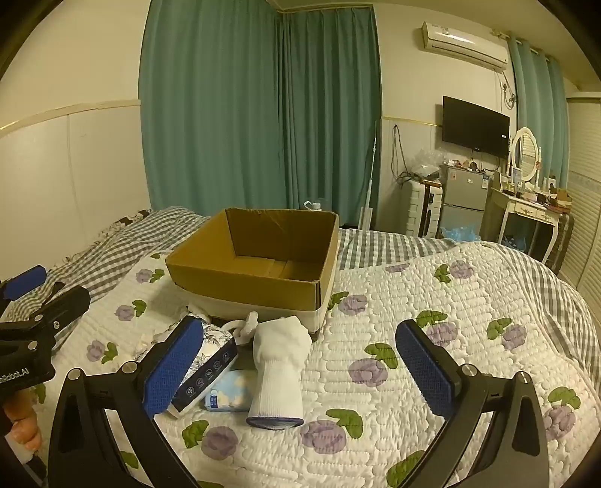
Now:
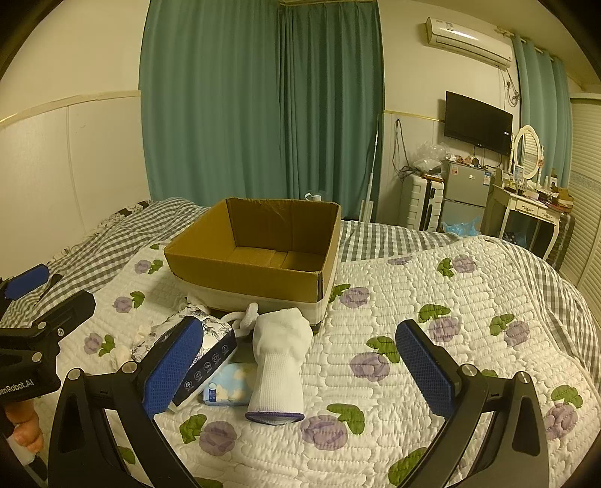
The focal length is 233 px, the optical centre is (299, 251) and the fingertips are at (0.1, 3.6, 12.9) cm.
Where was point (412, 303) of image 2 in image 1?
[409, 309]
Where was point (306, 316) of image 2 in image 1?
[304, 324]
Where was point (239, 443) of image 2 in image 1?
[240, 447]
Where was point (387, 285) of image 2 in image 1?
[385, 293]
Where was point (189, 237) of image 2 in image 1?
[190, 246]
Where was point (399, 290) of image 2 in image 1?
[396, 297]
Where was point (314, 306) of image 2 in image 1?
[312, 314]
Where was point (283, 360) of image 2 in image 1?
[283, 367]
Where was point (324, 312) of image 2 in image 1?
[322, 320]
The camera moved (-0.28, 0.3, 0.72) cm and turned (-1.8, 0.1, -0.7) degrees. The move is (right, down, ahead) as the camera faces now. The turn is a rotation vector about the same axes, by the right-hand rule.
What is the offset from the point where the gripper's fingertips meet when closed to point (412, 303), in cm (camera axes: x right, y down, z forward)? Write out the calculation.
Match in image 1: (409, 309)
Lens distortion: too large to triangulate
Estimated depth ≈ 30.2 cm
Right of the camera ≈ 16.4 cm
Down from the camera ≈ 7.4 cm
Offset = (right, down, depth) - fingertips = (16.4, 7.4, 30.2) - (0.1, 3.6, 12.9) = (16.3, 3.8, 17.3) cm
Would the fingertips close on that exact spot? no
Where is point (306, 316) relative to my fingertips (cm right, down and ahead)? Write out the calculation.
Match in image 1: (304, 324)
Lens distortion: small
With the camera's turn undone = (304, 324) rotated by (1.8, -0.1, 0.7) degrees = (303, 316)
Shift in x = 303 - 306 = -3 px, too small to triangulate
Estimated depth ≈ 27.5 cm
Right of the camera ≈ 0.8 cm
Down from the camera ≈ 7.9 cm
Offset = (right, down, depth) - fingertips = (0.8, 7.9, 27.5) - (0.1, 3.6, 12.9) = (0.7, 4.3, 14.6) cm
Would the fingertips close on that exact spot? no
